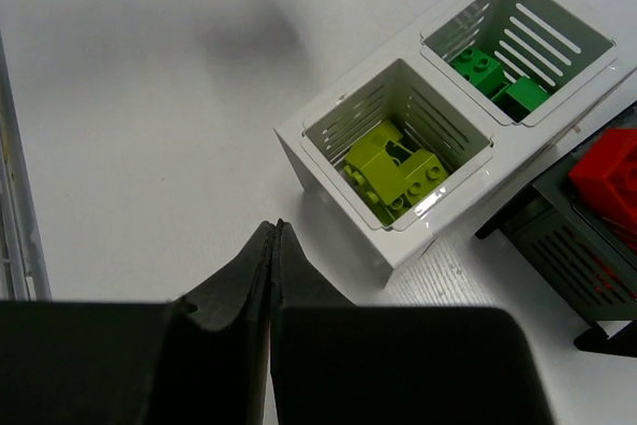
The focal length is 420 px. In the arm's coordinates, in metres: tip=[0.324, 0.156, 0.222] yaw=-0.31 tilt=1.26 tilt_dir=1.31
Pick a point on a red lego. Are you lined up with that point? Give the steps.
Red lego: at (605, 176)
Spot straight below the gripper: (324, 296)
Offset right in the image ~ 0.139 m
Offset up in the image ~ 0.033 m
Image right, in the arm's axes = (cos(yaw), sin(yaw)) = (cos(-0.31), sin(-0.31)) = (0.952, -0.305)
Image up, in the arm's axes = (-sin(yaw), cos(yaw)) = (0.305, 0.952)
Move = offset right * image right + offset up * image up = 0.139 * (0.952, -0.305) + 0.033 * (0.305, 0.952) = (0.142, -0.011) m
Target = tip + move = (0.324, 0.156) + (0.142, -0.011) = (0.466, 0.145) m
Length of the move = sqrt(0.142**2 + (-0.011)**2) = 0.142 m
Lined up (within 0.02 m)? 0.142 >= 0.02, so no
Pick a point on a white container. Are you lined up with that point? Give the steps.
White container: at (406, 85)
Spot straight below the gripper: (324, 296)
Offset right in the image ~ 0.064 m
Offset up in the image ~ 0.118 m
Image right, in the arm's axes = (cos(yaw), sin(yaw)) = (cos(-0.31), sin(-0.31)) = (0.952, -0.305)
Image up, in the arm's axes = (-sin(yaw), cos(yaw)) = (0.305, 0.952)
Move = offset right * image right + offset up * image up = 0.064 * (0.952, -0.305) + 0.118 * (0.305, 0.952) = (0.097, 0.093) m
Target = tip + move = (0.324, 0.156) + (0.097, 0.093) = (0.421, 0.249) m
Length of the move = sqrt(0.097**2 + 0.093**2) = 0.134 m
Lined up (within 0.02 m)? 0.134 >= 0.02, so no
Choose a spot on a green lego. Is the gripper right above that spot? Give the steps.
Green lego: at (478, 69)
Spot straight below the gripper: (324, 296)
Offset right in the image ~ 0.119 m
Offset up in the image ~ 0.146 m
Image right, in the arm's axes = (cos(yaw), sin(yaw)) = (cos(-0.31), sin(-0.31)) = (0.952, -0.305)
Image up, in the arm's axes = (-sin(yaw), cos(yaw)) = (0.305, 0.952)
Move = offset right * image right + offset up * image up = 0.119 * (0.952, -0.305) + 0.146 * (0.305, 0.952) = (0.158, 0.103) m
Target = tip + move = (0.324, 0.156) + (0.158, 0.103) = (0.482, 0.259) m
Length of the move = sqrt(0.158**2 + 0.103**2) = 0.189 m
Lined up (within 0.02 m)? 0.189 >= 0.02, so no
